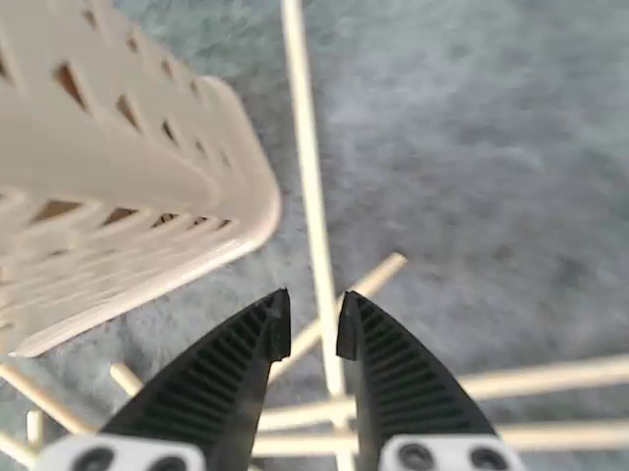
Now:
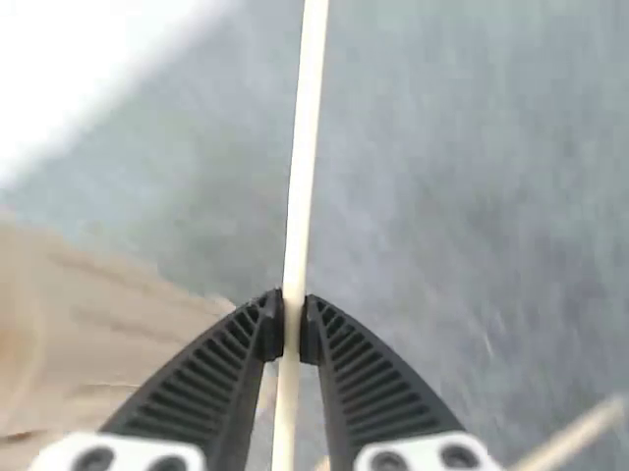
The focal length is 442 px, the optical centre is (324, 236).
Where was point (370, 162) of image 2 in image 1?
out of view
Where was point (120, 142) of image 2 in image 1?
out of view
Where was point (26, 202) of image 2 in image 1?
out of view
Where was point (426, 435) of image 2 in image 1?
on the gripper
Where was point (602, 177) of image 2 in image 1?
out of view
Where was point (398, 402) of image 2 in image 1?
on the gripper
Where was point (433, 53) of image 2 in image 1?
out of view
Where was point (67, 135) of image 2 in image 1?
out of view
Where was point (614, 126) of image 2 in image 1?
out of view
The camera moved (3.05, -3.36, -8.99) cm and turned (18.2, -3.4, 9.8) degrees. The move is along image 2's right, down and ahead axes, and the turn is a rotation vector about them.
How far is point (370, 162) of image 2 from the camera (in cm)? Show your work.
In image 1: out of view, so can't triangulate
Estimated depth ≈ 26.7 cm
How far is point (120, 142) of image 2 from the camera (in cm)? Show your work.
In image 1: out of view, so can't triangulate
Estimated depth ≈ 35.3 cm
